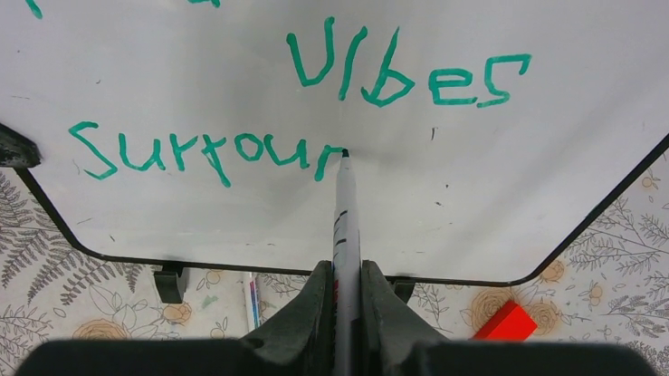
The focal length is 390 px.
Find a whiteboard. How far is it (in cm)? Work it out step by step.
Pixel: (496, 103)
Edges: (32, 140), (660, 140)
Apparent span = 660 - 32 = 628 px
True span ≈ 27.6 cm
Distance from the camera = focal length × true span / apparent span = 390 × 27.6 / 628 = 17.1 cm
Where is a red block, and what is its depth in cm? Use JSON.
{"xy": [510, 326], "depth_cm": 29.6}
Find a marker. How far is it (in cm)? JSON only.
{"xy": [347, 258], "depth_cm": 13.1}
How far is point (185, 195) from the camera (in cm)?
19.8
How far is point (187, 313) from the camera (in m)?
0.276
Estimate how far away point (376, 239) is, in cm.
23.1
